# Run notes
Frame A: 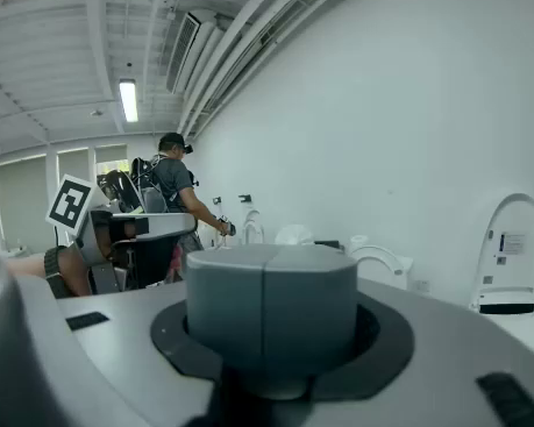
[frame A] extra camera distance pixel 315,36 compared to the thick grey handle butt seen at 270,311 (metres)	0.91
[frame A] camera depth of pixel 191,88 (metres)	1.93
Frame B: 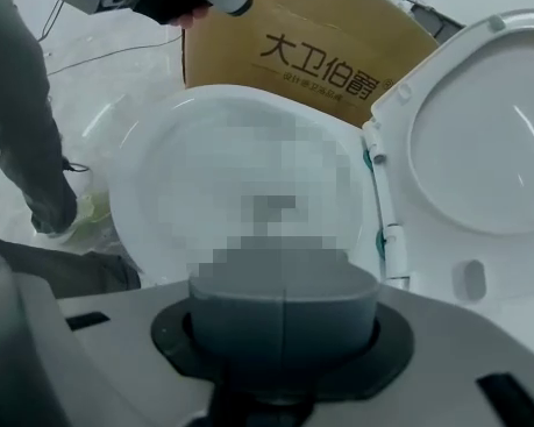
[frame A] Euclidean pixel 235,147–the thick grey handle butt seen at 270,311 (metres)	2.42
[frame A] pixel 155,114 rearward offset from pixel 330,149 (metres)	1.61
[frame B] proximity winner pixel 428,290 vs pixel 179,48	pixel 428,290
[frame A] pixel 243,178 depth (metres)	2.23
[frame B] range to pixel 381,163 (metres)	0.26
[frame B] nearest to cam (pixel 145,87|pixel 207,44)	pixel 207,44
